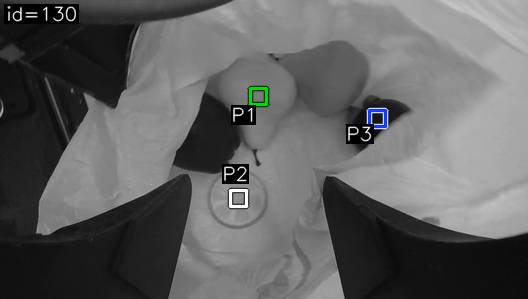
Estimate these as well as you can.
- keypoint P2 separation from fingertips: 154 mm.
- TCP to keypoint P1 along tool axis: 118 mm.
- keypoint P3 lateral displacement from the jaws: 119 mm right.
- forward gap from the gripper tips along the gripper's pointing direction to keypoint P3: 116 mm.
